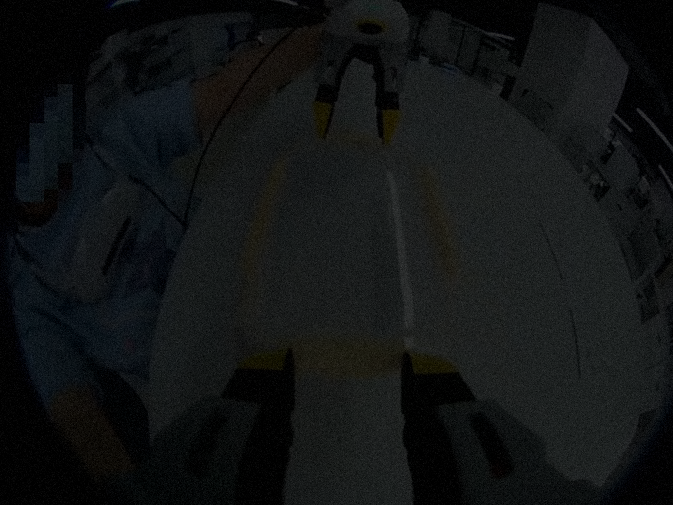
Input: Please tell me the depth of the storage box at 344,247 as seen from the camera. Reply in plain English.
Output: It's about 8.7 in away.
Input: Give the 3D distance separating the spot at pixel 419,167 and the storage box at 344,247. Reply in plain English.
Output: Around 7.9 in.
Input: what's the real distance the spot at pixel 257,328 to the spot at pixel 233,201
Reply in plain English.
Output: Around 7.0 in.
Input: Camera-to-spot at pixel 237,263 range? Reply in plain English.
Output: I'd say 8.6 in.
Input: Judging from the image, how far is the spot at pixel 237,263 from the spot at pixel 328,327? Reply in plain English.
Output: Somewhere around 4.8 in.
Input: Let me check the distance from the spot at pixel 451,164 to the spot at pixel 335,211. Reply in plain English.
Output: Looks like 9.6 in.
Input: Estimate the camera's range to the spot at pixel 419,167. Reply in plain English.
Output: Roughly 12.6 in.
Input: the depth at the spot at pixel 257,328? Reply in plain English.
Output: The camera is 7.1 in from the spot at pixel 257,328.
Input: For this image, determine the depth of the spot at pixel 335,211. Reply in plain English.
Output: I'd estimate 9.5 in.
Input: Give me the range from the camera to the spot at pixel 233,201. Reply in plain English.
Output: Somewhere near 10.4 in.
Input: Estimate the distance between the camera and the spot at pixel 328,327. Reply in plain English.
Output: That's 7.1 in.
